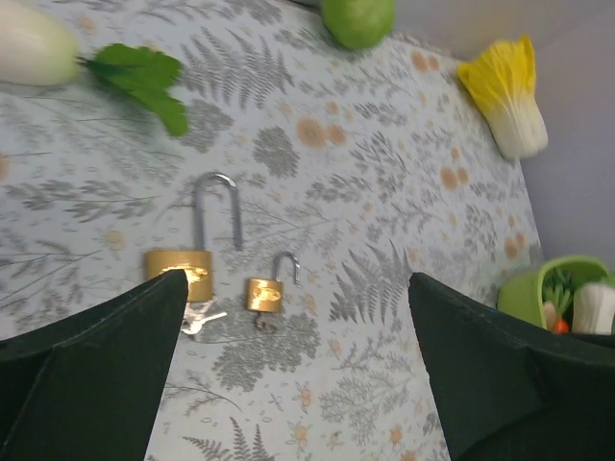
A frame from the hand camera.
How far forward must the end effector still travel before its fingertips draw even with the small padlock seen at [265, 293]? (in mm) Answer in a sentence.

The forward offset of the small padlock seen at [265, 293] from the gripper's fingertips along the gripper's pointing direction is 110 millimetres.

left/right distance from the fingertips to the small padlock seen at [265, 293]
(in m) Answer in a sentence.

The lateral move that lines the hand up with the small padlock seen at [265, 293] is 0.033 metres left.

